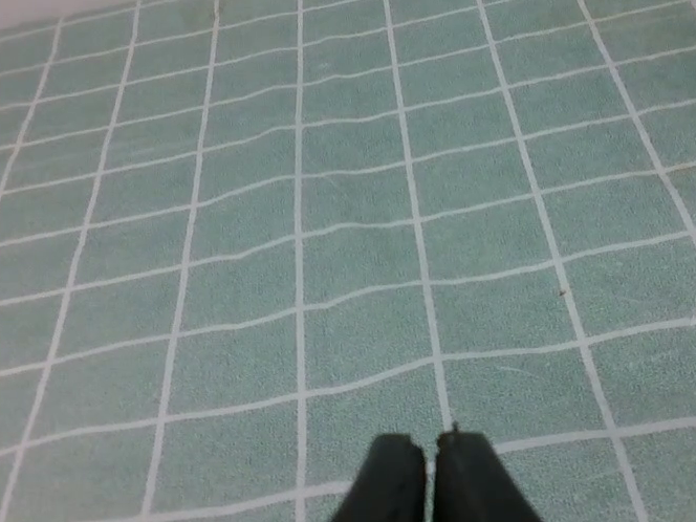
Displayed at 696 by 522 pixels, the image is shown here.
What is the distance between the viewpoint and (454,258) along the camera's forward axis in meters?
0.35

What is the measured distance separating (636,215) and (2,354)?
0.24 meters

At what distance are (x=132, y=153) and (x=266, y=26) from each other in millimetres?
118

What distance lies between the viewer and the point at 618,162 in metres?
0.37

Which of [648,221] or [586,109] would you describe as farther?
[586,109]

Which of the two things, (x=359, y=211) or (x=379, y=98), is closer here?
(x=359, y=211)

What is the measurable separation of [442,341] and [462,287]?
26 millimetres

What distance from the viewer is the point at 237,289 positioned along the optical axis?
14.37 inches

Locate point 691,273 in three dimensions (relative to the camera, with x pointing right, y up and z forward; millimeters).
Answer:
(117, -4, 316)

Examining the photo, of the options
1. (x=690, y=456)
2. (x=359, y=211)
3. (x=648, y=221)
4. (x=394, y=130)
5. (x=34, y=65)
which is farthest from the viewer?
(x=34, y=65)

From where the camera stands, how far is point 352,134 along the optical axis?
42.7cm

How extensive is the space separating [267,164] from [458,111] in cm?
8.8

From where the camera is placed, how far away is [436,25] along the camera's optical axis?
483 mm

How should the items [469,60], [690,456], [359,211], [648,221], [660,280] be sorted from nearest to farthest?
[690,456], [660,280], [648,221], [359,211], [469,60]

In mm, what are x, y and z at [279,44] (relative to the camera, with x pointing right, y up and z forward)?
(-36, 114, 505)

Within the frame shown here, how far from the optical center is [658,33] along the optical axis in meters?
0.43

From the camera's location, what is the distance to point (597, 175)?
366mm

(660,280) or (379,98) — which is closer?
(660,280)

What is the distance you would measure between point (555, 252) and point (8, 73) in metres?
0.35

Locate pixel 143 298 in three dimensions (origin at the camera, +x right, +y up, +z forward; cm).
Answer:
(-7.9, -1.5, 37.5)

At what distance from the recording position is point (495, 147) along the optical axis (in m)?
0.40

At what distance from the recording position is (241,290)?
365mm

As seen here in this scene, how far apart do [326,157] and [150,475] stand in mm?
167
